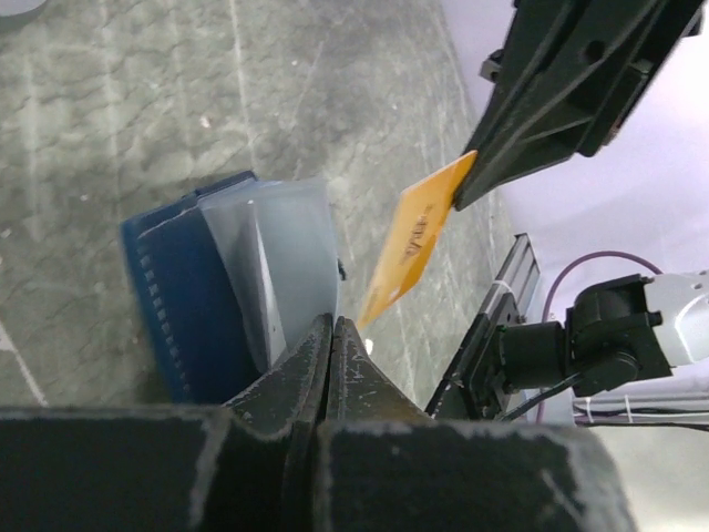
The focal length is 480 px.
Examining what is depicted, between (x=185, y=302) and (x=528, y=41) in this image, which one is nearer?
(x=185, y=302)

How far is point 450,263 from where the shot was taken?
1.460 ft

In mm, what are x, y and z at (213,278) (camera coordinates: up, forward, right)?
(-4, 151, -45)

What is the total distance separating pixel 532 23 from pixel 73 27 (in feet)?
0.595

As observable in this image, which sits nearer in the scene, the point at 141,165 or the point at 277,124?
the point at 141,165

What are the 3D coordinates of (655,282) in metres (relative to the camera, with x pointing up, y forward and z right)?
(-0.014, 0.401, 0.255)

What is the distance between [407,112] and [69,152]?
317mm

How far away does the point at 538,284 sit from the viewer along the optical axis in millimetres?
706

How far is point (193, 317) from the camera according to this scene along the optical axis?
0.485 feet

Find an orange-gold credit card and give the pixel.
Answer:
[409,237]

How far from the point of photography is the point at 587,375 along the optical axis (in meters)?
0.404

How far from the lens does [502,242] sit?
1.986 feet

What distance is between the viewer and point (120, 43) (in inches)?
7.64

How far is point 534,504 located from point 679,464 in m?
1.135

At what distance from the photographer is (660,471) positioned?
92.8 centimetres

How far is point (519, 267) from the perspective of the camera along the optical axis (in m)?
0.641

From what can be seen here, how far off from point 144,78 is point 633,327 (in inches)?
15.08

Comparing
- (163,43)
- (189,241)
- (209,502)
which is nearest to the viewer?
(209,502)
